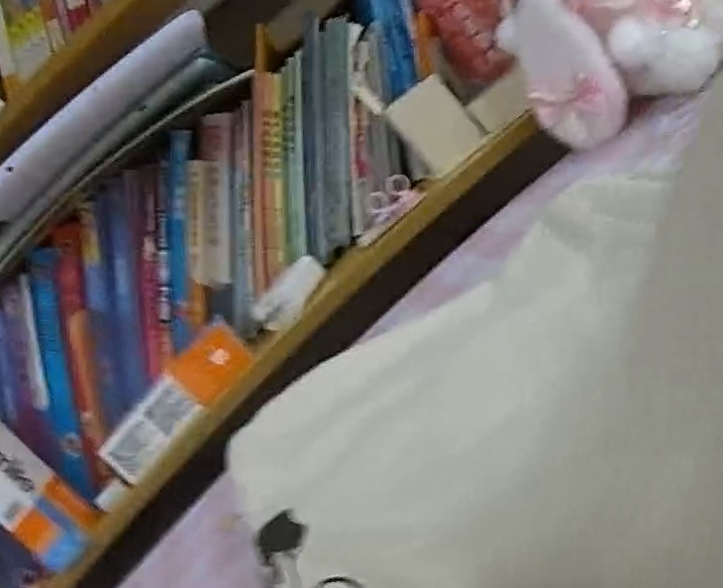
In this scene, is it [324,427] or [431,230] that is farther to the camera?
[431,230]

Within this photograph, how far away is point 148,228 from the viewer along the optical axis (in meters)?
0.602

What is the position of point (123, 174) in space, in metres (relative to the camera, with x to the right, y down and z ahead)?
(-0.201, -0.107, 0.597)

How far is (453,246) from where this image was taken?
59.9 cm

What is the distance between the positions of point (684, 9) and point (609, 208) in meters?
0.243

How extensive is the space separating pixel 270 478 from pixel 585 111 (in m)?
0.335

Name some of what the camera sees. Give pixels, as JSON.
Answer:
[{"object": "cloth", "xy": [607, 431]}]

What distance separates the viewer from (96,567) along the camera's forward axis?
576 mm

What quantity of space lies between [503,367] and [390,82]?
15.69 inches

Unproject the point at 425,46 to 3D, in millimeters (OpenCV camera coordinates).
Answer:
(46, -215, 613)

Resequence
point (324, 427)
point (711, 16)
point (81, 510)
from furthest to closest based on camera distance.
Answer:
point (81, 510), point (711, 16), point (324, 427)

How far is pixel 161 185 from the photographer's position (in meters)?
0.598

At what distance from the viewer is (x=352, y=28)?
0.614m

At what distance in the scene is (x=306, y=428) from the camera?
1.207ft

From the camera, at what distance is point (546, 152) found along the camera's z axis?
0.580m

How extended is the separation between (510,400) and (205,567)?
0.840ft

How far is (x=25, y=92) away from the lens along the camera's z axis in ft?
1.657

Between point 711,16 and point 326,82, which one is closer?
point 711,16
